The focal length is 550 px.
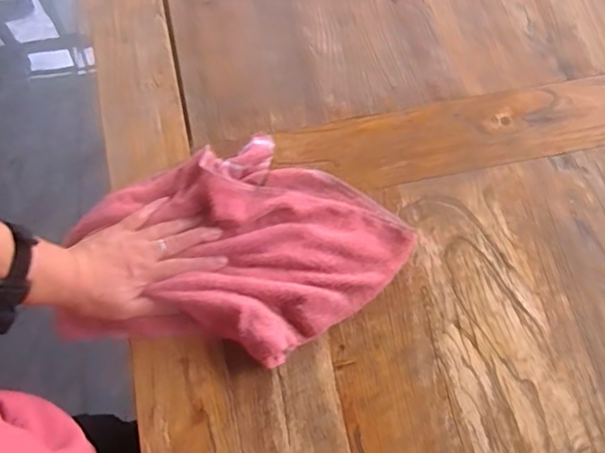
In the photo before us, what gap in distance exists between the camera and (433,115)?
75.4cm

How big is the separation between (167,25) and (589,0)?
0.629 meters

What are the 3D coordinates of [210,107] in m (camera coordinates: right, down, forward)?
(-0.126, -0.164, 0.750)

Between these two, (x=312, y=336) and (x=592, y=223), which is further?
(x=592, y=223)

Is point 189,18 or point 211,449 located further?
point 189,18

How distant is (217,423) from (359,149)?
1.256ft

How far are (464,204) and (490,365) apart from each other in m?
0.201

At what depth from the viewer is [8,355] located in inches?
54.30

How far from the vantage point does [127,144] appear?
0.718 m

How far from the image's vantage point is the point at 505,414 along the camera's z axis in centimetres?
62.6

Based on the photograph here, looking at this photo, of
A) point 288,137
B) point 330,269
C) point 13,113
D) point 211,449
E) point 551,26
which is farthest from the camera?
point 13,113

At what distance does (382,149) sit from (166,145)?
0.287 m

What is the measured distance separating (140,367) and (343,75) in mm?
465

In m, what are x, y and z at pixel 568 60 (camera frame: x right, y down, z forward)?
(0.383, -0.239, 0.800)

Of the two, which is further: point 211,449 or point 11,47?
point 11,47

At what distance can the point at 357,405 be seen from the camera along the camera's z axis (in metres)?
0.617

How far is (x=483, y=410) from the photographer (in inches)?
24.71

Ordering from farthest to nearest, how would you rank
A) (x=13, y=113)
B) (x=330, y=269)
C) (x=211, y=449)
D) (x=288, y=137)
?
(x=13, y=113), (x=288, y=137), (x=330, y=269), (x=211, y=449)

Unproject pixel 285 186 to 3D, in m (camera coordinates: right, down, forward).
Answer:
(-0.021, -0.050, 0.687)

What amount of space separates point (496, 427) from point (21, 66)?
173.1cm

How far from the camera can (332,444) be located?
606 mm

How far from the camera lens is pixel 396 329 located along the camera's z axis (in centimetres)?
65.4

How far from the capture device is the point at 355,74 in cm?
76.8
